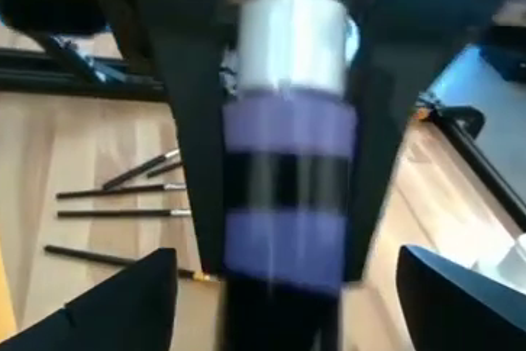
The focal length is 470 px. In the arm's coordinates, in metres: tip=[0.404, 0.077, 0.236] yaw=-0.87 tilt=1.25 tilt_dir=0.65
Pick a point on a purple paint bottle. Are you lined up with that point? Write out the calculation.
Purple paint bottle: pixel (290, 119)
Where the gripper would land if it went straight down: (300, 272)
Gap right in the picture ≈ -0.008 m
Gap up in the picture ≈ 0.014 m
Picture right, in the arm's axes = (cos(yaw), sin(yaw)) = (cos(-0.87), sin(-0.87)) = (0.645, -0.764)
Picture up, in the arm's axes = (-sin(yaw), cos(yaw)) = (0.764, 0.645)
Move = gap right × picture right + gap up × picture up = -0.008 × (0.645, -0.764) + 0.014 × (0.764, 0.645) = (0.006, 0.015) m
New position = tip + move = (0.404, 0.077) + (0.006, 0.015) = (0.410, 0.092) m
Distance to move = √(0.006² + 0.015²) = 0.016 m
Lined up (within 0.02 m)? 0.016 < 0.02, so yes
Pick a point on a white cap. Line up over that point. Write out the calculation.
White cap: pixel (293, 19)
Where the gripper would land if it went straight down: (300, 272)
Gap right in the picture ≈ -0.009 m
Gap up in the picture ≈ 0.033 m
Picture right, in the arm's axes = (cos(yaw), sin(yaw)) = (cos(-0.87), sin(-0.87)) = (0.645, -0.764)
Picture up, in the arm's axes = (-sin(yaw), cos(yaw)) = (0.764, 0.645)
Move = gap right × picture right + gap up × picture up = -0.009 × (0.645, -0.764) + 0.033 × (0.764, 0.645) = (0.019, 0.028) m
New position = tip + move = (0.404, 0.077) + (0.019, 0.028) = (0.423, 0.105) m
Distance to move = √(0.019² + 0.028²) = 0.034 m
Lined up before moving (within 0.02 m)? 0.034 ≥ 0.02, so no
